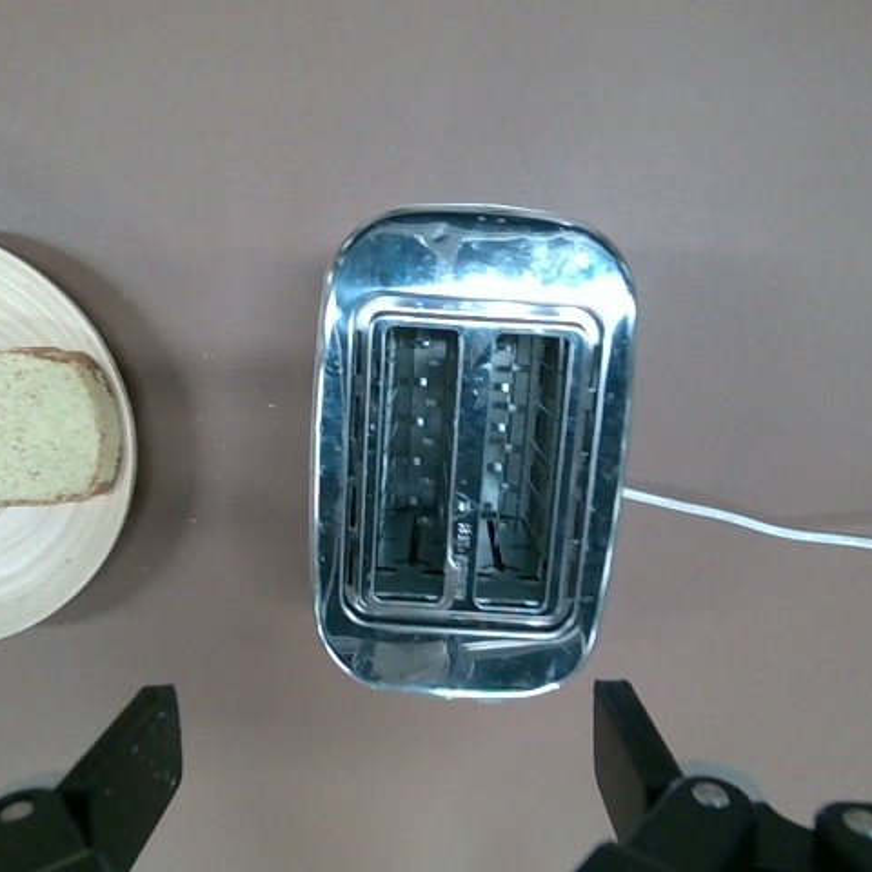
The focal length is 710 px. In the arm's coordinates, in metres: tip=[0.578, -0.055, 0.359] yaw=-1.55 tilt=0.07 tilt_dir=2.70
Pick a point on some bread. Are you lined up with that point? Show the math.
Bread: at (22, 422)
Where the gripper would land: (429, 430)
Gap right in the image ≈ -0.279 m
Gap up in the image ≈ 0.016 m
Image right, in the arm's axes = (cos(yaw), sin(yaw)) = (cos(-1.55), sin(-1.55)) = (0.021, -1.000)
Image up, in the arm's axes = (-sin(yaw), cos(yaw)) = (1.000, 0.021)
Move = gap right · image right + gap up · image up = -0.279 · (0.021, -1.000) + 0.016 · (1.000, 0.021) = (0.010, 0.279) m
Target = tip + move = (0.578, -0.055) + (0.010, 0.279) = (0.588, 0.224) m
Distance to move = √(0.010² + 0.279²) = 0.279 m
Lined up (within 0.02 m)? 0.279 ≥ 0.02, so no
